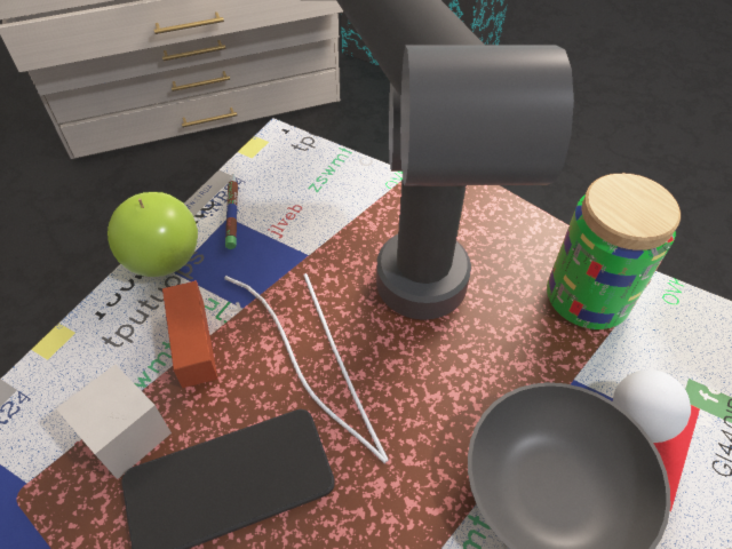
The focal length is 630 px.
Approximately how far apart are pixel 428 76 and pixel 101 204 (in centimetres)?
158.4

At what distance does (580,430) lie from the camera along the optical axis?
50.5 centimetres

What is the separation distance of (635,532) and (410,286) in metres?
0.26

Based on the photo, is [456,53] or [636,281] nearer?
[456,53]

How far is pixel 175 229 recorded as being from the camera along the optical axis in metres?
0.57

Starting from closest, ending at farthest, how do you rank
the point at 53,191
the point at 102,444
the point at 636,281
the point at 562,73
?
the point at 562,73 < the point at 102,444 < the point at 636,281 < the point at 53,191

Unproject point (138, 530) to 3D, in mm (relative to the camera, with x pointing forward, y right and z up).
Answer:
(462, -167, -188)

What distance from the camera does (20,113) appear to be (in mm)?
1905

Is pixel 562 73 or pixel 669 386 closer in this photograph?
pixel 562 73

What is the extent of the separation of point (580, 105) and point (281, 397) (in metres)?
1.70

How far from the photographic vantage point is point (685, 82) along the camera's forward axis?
2.01 m

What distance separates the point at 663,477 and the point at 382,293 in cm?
27.1

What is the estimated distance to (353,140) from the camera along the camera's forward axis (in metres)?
1.84

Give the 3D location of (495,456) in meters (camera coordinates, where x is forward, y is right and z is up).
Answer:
(0.493, 0.102, -0.143)

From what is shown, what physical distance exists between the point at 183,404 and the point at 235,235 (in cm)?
18.4

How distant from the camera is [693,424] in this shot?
0.52 m

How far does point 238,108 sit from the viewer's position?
1829 mm

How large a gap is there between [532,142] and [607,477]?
0.32 meters

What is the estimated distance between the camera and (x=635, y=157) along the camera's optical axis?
1796mm

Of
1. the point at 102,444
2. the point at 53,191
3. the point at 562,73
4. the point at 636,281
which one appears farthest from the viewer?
the point at 53,191

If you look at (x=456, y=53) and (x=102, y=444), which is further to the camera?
(x=102, y=444)

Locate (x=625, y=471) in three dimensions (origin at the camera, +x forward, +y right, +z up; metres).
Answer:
(0.483, 0.199, -0.151)

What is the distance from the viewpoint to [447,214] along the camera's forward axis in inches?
19.53
